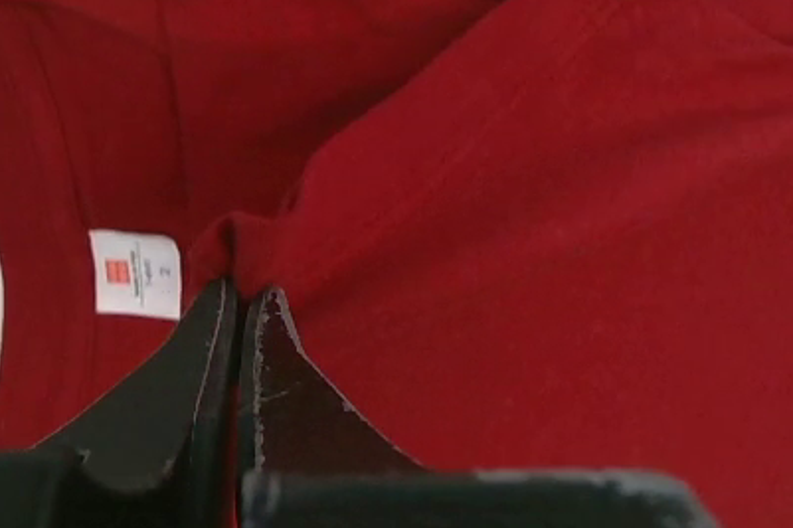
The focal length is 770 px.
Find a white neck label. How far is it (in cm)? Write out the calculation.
Location: (135, 264)
Opposite edges: (131, 316), (138, 235)
Size in pixels = sqrt((138 - 131)^2 + (316 - 235)^2) = 81 px
Physical size ≈ 2.3 cm
Distance = focal length * physical size / size in pixels = 770 * 2.3 / 81 = 21.9 cm
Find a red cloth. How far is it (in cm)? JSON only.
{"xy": [491, 66], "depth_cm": 21.8}
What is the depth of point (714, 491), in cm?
29.7
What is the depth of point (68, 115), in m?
0.208
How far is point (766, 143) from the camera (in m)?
0.266
